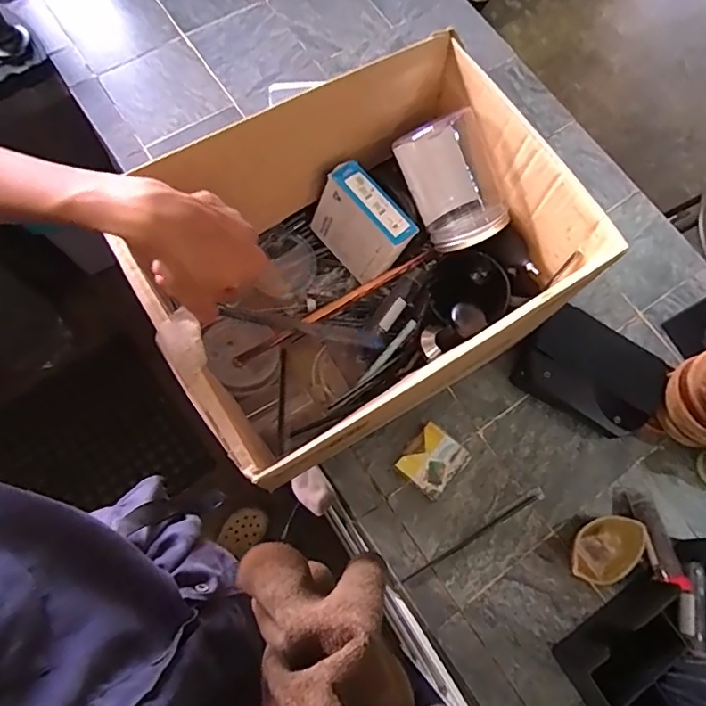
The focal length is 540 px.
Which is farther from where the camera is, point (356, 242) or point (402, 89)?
point (356, 242)

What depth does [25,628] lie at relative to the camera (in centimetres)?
31.8

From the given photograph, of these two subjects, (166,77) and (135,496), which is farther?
(166,77)

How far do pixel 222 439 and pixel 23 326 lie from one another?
1303mm

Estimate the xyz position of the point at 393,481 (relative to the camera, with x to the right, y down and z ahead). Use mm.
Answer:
(50, 159, 665)

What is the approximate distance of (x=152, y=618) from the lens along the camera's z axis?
456 millimetres

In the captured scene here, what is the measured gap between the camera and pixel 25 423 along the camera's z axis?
1508 mm

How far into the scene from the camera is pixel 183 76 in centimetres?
84.2

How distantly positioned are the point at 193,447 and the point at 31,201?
4.481ft

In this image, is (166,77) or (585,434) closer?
(585,434)

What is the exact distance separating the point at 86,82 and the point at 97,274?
1044 millimetres

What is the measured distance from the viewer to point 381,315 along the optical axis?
2.184ft

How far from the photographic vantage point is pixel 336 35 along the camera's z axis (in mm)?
891

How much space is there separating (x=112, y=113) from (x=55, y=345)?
1.020 meters

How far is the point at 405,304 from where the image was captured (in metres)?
0.671

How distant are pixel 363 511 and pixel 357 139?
0.438m

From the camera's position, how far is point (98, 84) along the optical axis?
82.0 centimetres

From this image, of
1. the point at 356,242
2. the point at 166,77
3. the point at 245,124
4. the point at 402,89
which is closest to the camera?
the point at 245,124

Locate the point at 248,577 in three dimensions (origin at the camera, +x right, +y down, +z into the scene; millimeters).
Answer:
(-85, 181, 434)

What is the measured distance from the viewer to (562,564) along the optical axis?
65.4cm

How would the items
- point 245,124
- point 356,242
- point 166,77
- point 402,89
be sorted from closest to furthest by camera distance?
1. point 245,124
2. point 402,89
3. point 356,242
4. point 166,77

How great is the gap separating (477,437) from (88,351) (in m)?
1.425

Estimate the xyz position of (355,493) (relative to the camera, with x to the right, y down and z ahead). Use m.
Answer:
(0.003, 0.174, 0.665)
